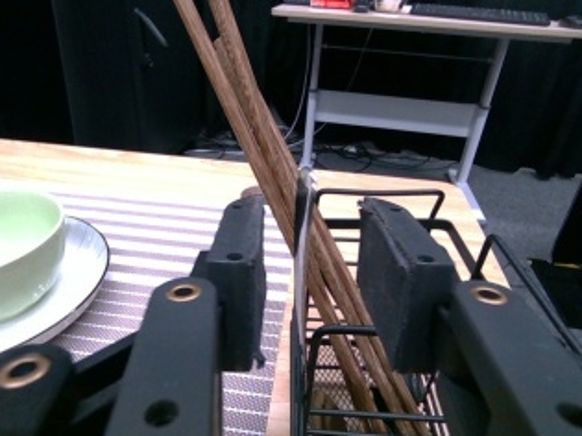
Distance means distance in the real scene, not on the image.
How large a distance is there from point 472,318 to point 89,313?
317 millimetres

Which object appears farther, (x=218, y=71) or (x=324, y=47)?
(x=324, y=47)

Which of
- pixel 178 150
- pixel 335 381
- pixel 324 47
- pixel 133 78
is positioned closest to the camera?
pixel 335 381

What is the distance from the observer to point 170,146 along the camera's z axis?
1837 millimetres

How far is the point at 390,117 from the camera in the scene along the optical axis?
5.981ft

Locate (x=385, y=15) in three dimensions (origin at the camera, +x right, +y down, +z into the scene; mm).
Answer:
(308, -663, 1317)

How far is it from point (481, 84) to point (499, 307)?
2.049 m

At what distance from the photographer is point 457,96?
188.4 cm

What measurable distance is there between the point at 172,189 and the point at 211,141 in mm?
1764

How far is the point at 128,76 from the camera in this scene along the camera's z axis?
144.1 centimetres

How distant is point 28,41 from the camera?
122.8 centimetres

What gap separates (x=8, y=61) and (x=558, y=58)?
7.100 ft

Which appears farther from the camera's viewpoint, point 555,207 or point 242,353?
point 555,207

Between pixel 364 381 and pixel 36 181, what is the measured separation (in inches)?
18.54

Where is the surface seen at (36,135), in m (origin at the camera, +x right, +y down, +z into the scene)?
(-0.914, -0.295, 1.404)

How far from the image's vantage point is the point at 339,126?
2162 millimetres

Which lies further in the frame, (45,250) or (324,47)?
(324,47)

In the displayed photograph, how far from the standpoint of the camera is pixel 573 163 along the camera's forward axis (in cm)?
200.4

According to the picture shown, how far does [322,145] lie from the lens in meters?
2.216

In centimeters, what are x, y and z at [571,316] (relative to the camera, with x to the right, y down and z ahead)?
(81.9, 28.9, 118.7)

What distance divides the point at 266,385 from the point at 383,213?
211 millimetres

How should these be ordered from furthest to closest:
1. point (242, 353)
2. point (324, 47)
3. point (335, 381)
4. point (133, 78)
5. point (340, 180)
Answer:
1. point (324, 47)
2. point (133, 78)
3. point (340, 180)
4. point (335, 381)
5. point (242, 353)

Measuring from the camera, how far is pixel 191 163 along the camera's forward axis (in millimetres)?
548
